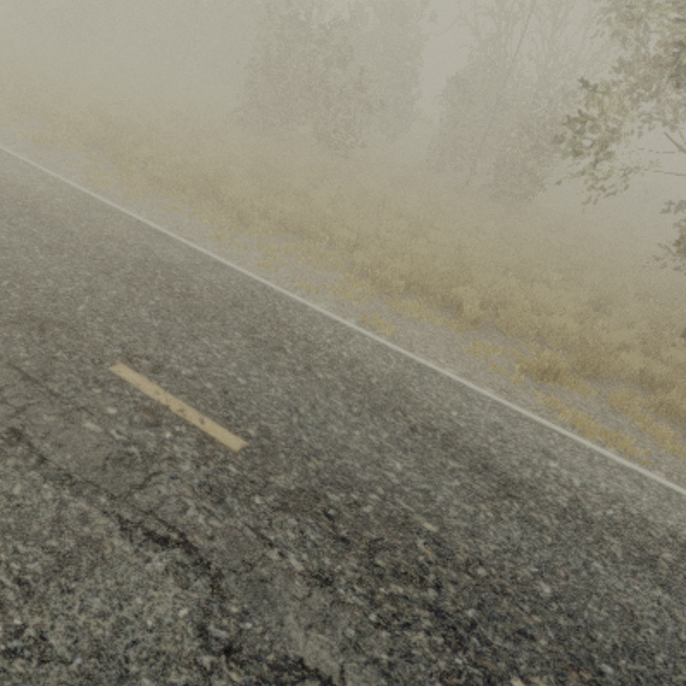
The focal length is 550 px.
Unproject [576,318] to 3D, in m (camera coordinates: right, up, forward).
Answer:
(4.72, 0.49, 11.72)

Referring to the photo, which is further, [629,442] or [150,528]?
[629,442]

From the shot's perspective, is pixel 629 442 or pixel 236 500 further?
pixel 629 442

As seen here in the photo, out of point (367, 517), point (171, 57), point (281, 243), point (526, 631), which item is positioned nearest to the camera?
point (526, 631)

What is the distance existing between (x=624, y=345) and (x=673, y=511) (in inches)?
231

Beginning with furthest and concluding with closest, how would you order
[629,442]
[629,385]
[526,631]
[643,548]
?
[629,385] > [629,442] > [643,548] > [526,631]

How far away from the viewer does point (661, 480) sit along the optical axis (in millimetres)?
7049

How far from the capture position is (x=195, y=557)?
151 inches

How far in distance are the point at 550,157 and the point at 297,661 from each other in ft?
66.7

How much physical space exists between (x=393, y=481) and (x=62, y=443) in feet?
9.70

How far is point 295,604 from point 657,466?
5.93 metres

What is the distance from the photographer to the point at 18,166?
32.5 ft

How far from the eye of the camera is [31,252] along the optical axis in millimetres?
6999

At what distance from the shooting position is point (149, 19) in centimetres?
2716

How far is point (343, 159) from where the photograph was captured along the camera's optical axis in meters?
18.4

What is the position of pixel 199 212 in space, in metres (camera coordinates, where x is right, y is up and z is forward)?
(-2.98, 2.65, 11.18)

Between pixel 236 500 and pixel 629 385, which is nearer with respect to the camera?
pixel 236 500

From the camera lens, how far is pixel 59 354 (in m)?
5.32

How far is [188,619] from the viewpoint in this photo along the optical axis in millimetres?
3428

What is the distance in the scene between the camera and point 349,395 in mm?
6361

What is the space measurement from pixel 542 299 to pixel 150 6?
26937mm

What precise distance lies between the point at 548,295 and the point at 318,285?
18.0 feet

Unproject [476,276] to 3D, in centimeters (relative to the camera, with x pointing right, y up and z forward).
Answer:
(269, 134, 1163)
